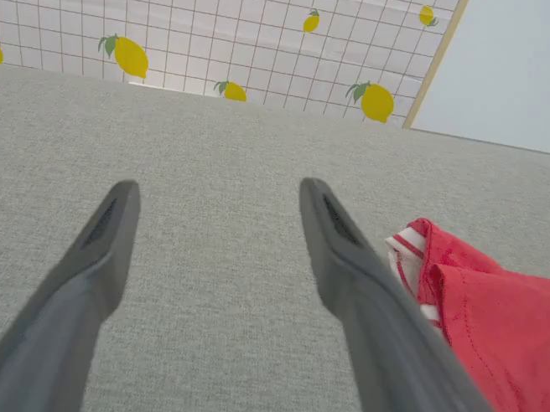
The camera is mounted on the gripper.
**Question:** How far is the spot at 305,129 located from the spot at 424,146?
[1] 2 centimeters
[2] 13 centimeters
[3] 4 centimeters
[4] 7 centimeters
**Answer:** 2

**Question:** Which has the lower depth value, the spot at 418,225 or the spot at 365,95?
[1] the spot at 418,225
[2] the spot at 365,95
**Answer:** 1

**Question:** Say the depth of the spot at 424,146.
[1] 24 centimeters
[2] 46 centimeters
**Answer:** 2

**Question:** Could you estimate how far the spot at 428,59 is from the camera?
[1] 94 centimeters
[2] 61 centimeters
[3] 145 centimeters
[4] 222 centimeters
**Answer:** 1

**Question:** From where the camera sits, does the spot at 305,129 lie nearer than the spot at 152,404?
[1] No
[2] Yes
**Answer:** 1

